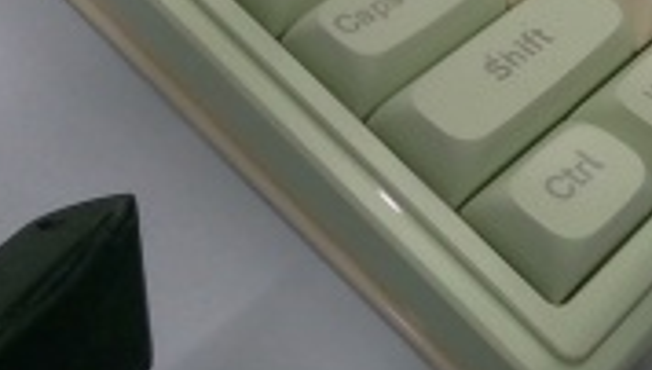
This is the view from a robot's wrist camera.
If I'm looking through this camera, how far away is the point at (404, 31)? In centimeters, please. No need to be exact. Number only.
11
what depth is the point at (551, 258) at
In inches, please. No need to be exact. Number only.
4
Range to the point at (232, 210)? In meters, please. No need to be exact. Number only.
0.13
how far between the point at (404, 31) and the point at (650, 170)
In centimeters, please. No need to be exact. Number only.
4
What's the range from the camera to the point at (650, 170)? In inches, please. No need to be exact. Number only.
4
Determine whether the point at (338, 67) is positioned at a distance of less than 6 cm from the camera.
no
